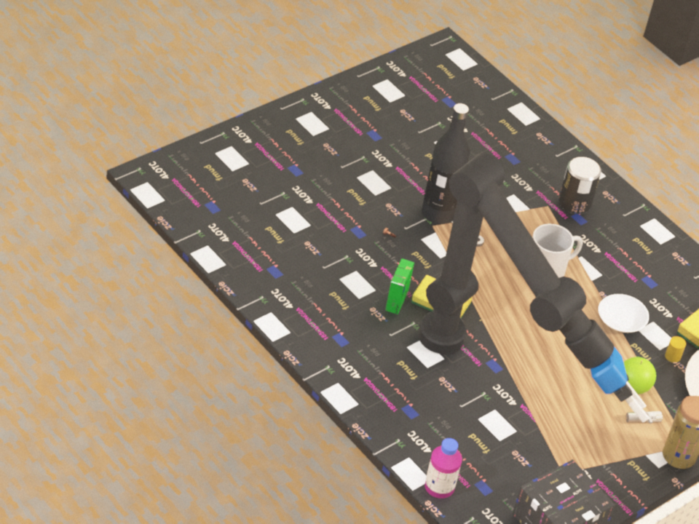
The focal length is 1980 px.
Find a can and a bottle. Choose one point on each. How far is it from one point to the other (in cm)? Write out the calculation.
Can: at (579, 185), depth ≈ 429.8 cm
Bottle: at (443, 469), depth ≈ 370.7 cm
Gap in the image plane ≈ 64.2 cm
Depth gap = 429.8 - 370.7 = 59.1 cm
Distance = √(gap in the image plane² + depth gap²) = √(64.2² + 59.1²) = 87.3 cm
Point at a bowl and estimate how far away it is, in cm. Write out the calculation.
Pixel: (623, 313)
Opposite edges: (599, 313), (647, 313)
Apparent span = 647 - 599 = 48 px
True span ≈ 10.1 cm
Depth = focal length · true span / apparent span = 1980 · 10.1 / 48 = 416.6 cm
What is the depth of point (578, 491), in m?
3.71
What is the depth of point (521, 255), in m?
3.67
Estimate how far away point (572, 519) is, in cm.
366.2
